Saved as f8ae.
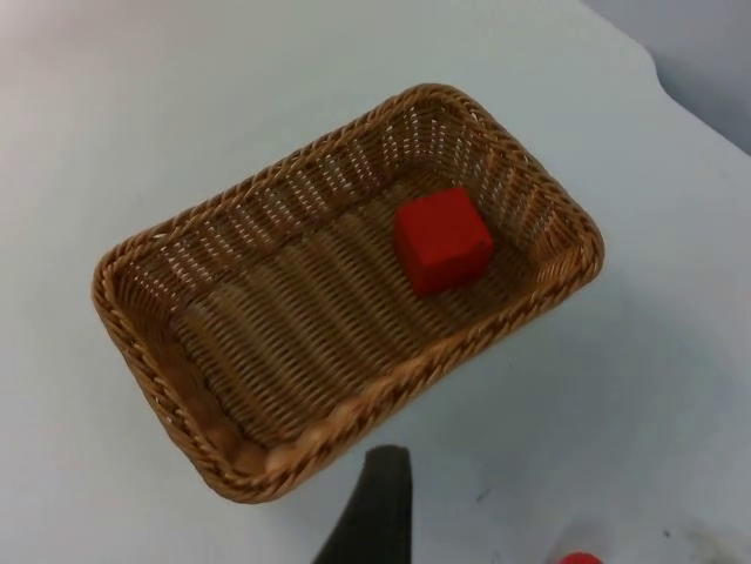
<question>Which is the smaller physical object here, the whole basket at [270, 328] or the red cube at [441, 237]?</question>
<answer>red cube</answer>
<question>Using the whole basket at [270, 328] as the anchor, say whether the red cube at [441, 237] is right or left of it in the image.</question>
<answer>right</answer>
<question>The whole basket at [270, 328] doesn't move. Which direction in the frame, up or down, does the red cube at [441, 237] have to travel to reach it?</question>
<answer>down</answer>
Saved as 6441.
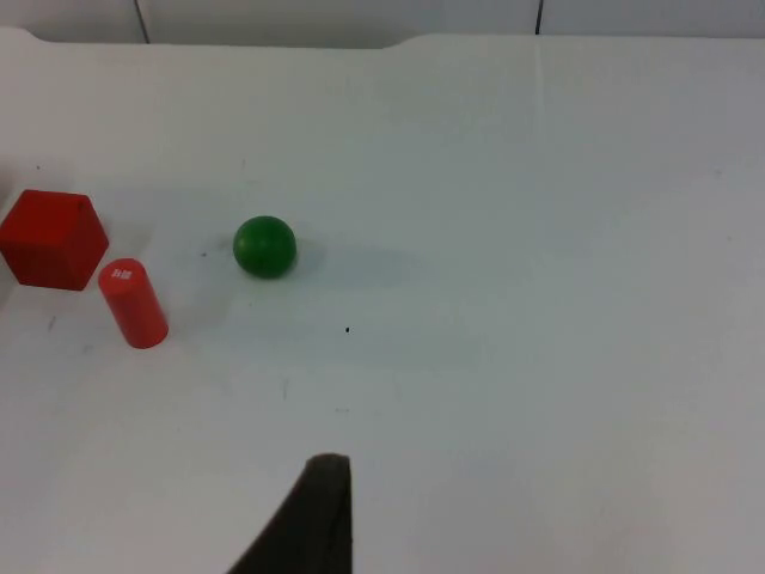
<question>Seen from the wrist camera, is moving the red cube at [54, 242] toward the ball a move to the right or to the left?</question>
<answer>right</answer>
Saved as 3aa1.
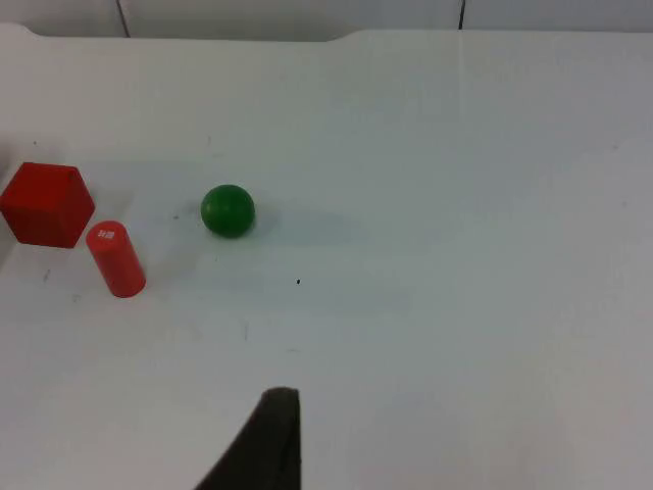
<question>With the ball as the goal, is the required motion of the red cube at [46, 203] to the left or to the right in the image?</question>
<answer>right</answer>
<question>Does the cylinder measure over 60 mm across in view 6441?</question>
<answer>no</answer>
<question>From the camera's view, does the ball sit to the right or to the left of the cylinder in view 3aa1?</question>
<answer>right</answer>
